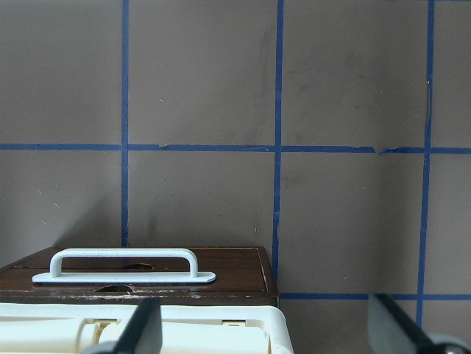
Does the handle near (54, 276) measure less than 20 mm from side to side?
no
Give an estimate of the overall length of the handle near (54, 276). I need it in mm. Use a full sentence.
Measured end to end, the handle near (54, 276) is approximately 166 mm.
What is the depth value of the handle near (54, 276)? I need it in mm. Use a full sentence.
The handle near (54, 276) sits 382 mm from the camera.
